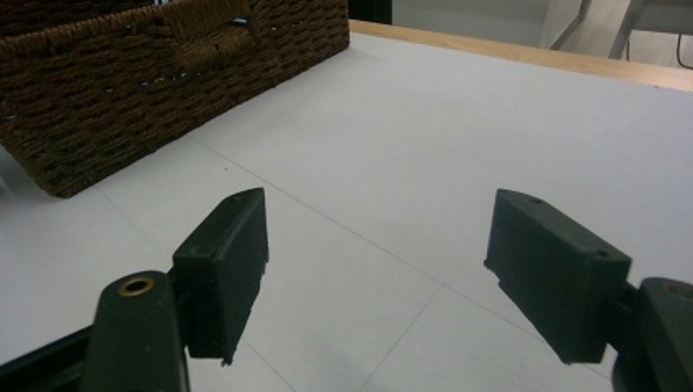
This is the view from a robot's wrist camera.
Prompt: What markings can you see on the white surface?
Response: Thin, straight grey lines run across it, and some of them meet.

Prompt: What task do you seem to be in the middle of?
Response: No clear task is visible, as my gripper is open and empty above the table.

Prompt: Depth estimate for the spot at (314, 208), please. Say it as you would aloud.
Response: two hundred fifty-five millimetres

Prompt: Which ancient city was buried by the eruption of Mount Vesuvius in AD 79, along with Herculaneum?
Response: Pompeii

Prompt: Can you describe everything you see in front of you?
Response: Two dark gripper fingers are held apart over a white surface with a wooden edge. A brown woven basket sits at the upper left, and parts of a pale floor and some grey furniture show in the background beyond the table.

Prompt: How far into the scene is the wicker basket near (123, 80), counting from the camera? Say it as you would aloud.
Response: two hundred ninety-four millimetres

